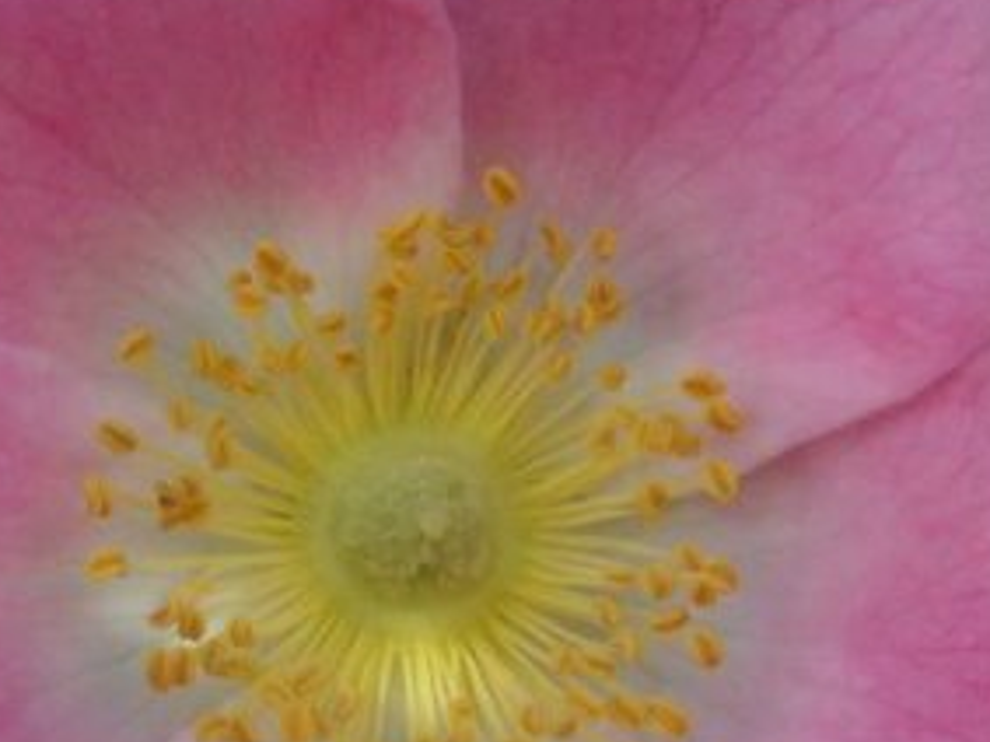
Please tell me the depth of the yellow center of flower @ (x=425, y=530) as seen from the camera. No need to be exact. About 145 mm.
